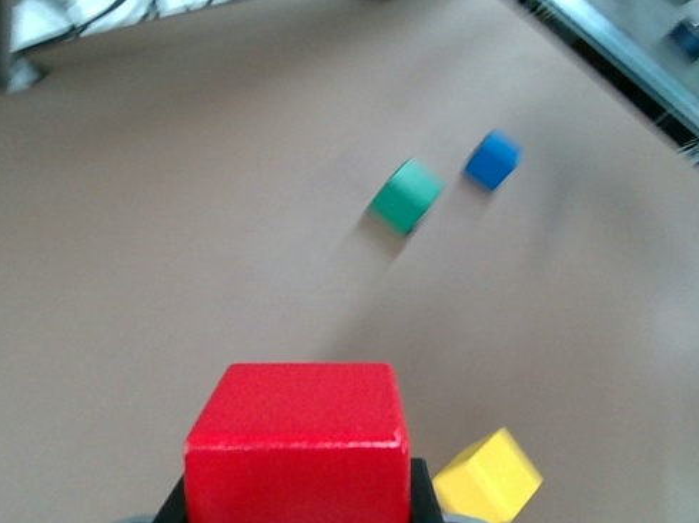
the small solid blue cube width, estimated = 7 cm.
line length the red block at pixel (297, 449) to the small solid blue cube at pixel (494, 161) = 65 cm.
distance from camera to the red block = 12 cm.
